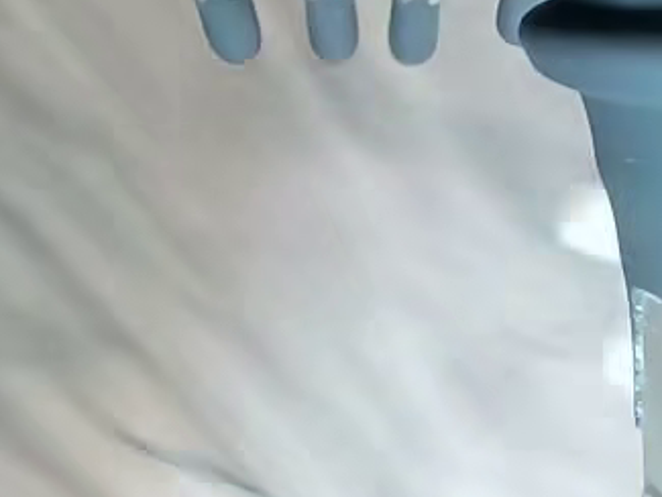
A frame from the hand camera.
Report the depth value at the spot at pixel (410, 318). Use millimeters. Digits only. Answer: 651
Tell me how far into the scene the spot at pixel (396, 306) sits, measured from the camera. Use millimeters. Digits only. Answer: 645
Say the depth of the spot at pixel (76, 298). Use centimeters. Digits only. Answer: 61.6
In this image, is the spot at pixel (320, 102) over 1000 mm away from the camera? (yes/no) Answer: No.
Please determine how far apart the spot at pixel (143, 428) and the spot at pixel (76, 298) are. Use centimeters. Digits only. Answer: 15.5
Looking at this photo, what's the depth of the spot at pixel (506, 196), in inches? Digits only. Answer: 23.5
